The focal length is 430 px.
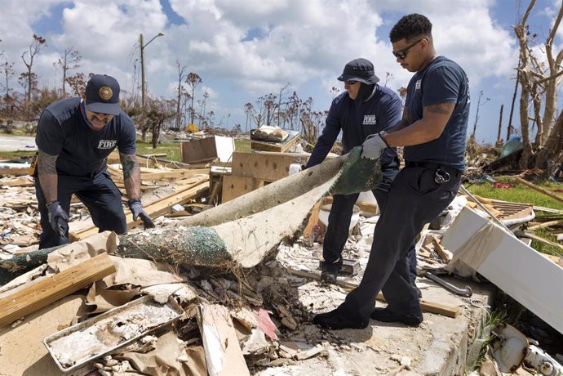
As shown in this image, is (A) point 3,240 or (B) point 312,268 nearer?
(B) point 312,268

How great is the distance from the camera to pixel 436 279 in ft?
13.7

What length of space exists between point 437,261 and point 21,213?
19.6 ft

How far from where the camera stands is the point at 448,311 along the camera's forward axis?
3320 millimetres

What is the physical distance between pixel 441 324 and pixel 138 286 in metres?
2.21

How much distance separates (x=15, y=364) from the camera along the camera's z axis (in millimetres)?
1966

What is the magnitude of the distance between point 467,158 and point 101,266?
592 inches

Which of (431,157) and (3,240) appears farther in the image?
(3,240)

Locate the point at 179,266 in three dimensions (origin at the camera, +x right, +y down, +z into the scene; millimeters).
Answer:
(-612, 465, 2541)

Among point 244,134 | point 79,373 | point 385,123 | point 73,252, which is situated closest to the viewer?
point 79,373

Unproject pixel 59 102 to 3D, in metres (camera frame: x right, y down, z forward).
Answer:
(-1.74, -0.67, 3.34)

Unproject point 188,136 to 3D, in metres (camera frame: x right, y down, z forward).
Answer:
(-5.47, -3.01, 25.12)

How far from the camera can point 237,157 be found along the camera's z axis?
250 inches

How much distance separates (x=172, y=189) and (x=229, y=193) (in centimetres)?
133

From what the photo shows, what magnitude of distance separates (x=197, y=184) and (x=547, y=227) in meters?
5.62

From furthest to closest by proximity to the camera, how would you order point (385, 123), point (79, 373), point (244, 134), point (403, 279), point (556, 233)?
point (244, 134) → point (556, 233) → point (385, 123) → point (403, 279) → point (79, 373)

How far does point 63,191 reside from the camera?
3.54 metres

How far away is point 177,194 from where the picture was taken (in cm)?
678

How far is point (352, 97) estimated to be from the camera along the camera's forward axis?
373cm

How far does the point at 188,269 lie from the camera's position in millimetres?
2562

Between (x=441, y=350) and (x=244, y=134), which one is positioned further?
(x=244, y=134)

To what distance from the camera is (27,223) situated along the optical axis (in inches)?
239

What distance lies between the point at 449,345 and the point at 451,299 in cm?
98
